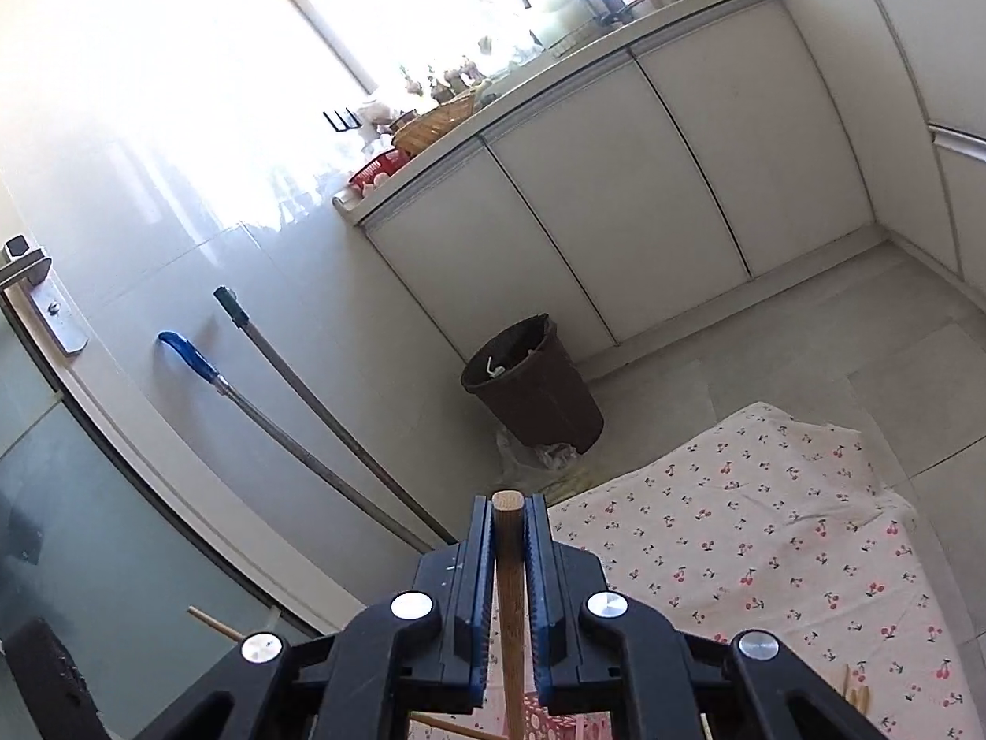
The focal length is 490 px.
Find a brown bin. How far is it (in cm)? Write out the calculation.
Position in the image: (539, 399)
Edges: (496, 415), (578, 373)
Size in pixels = √((578 − 496)² + (415 − 373)²) = 92 px
Real size ≈ 21.3 cm
Depth = focal length × real size ÷ size in pixels = 490 × 21.3 ÷ 92 = 113.4 cm
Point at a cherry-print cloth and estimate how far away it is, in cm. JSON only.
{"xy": [770, 524], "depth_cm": 42.1}
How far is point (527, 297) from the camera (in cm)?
123.3
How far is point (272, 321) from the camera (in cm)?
82.9
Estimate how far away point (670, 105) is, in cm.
90.0
